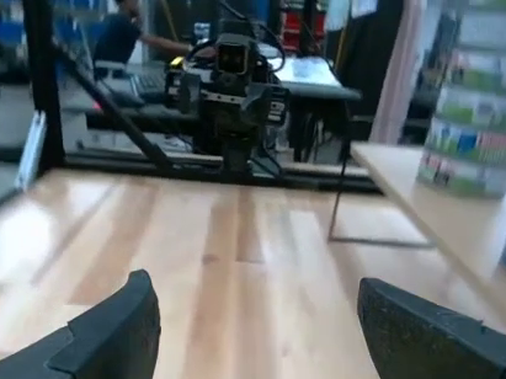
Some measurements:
the green-labelled tuna tin seen at column 468, row 179 horizontal offset from tool tip: 21 centimetres right
the green-labelled tuna tin seen at column 468, row 179 forward distance from tips along the gripper's axis: 27 centimetres
